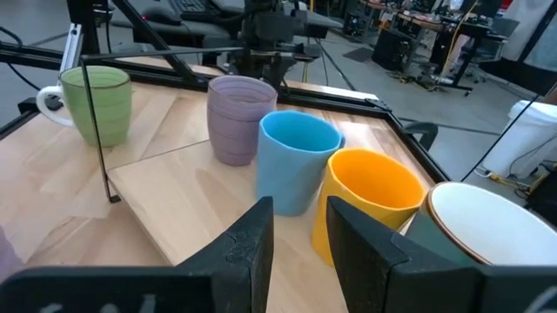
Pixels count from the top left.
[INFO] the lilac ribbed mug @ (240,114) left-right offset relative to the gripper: Left: 5.3 cm
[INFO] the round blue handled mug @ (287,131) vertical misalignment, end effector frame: Down: 3.2 cm
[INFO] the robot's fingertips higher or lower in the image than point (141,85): Lower
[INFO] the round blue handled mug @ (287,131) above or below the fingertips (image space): Above
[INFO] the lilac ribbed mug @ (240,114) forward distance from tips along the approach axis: 22.4 cm
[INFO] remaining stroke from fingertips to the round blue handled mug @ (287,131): 22.9 cm
